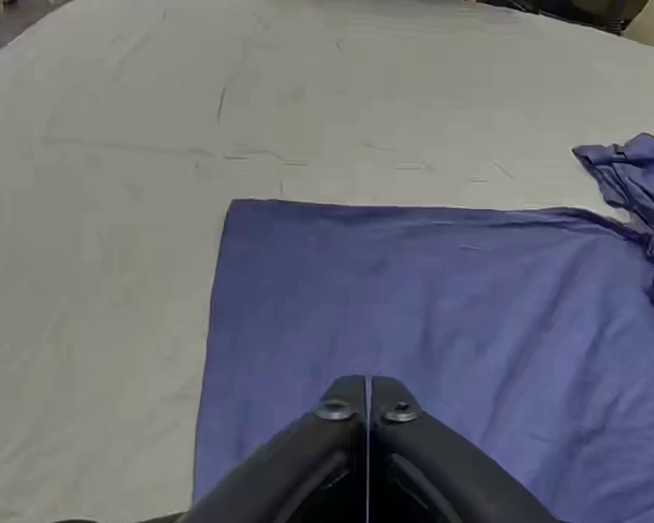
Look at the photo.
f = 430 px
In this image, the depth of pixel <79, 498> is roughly 20 cm.
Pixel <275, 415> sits 25 cm from the camera.
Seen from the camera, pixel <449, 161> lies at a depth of 42 cm.
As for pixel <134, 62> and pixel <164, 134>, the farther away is pixel <134, 62>.
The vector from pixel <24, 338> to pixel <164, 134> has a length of 25 cm.
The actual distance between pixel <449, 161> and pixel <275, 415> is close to 30 cm.
